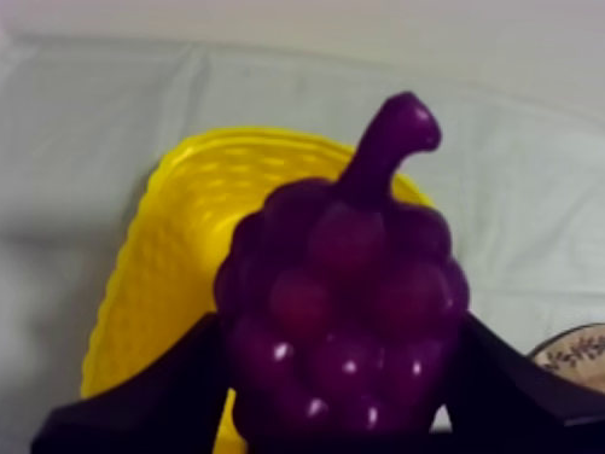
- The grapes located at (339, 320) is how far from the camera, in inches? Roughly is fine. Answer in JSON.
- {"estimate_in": 4}
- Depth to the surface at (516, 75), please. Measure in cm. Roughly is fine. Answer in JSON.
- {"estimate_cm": 44}
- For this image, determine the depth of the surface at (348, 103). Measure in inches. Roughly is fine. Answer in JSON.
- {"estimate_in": 18}
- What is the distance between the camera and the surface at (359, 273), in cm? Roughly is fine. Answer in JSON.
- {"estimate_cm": 10}
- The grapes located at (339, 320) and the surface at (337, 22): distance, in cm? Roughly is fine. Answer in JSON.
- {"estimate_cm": 39}
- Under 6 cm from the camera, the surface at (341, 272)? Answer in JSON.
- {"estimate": false}
